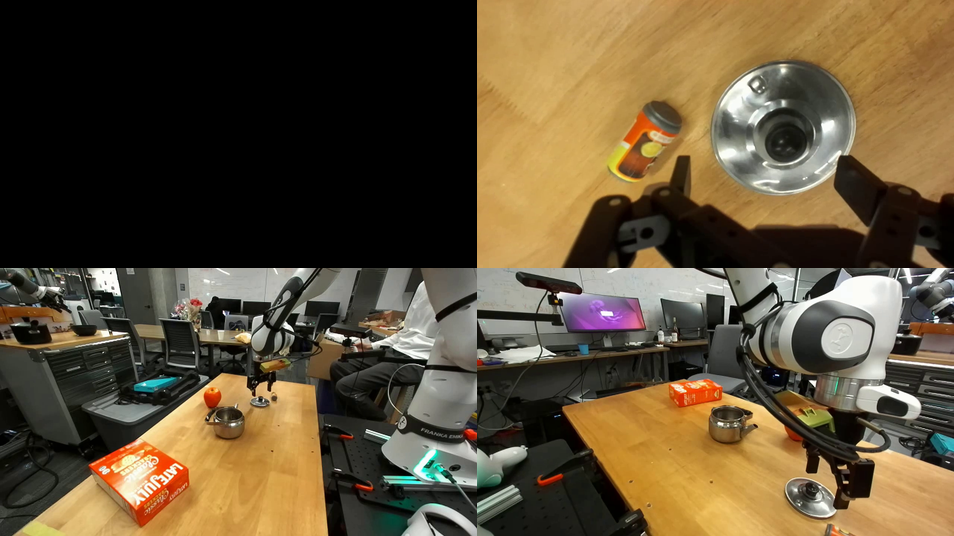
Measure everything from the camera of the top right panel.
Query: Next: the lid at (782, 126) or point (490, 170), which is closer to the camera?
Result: The lid at (782, 126) is the nearer one.
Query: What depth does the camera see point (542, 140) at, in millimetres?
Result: Close to 208 mm.
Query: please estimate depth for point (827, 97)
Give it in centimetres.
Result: It's roughly 16.6 cm from the lens.
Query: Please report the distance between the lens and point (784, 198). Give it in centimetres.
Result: About 20.8 cm from the camera.
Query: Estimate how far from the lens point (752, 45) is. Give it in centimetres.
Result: About 17.4 cm.
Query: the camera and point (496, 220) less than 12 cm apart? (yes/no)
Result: No.
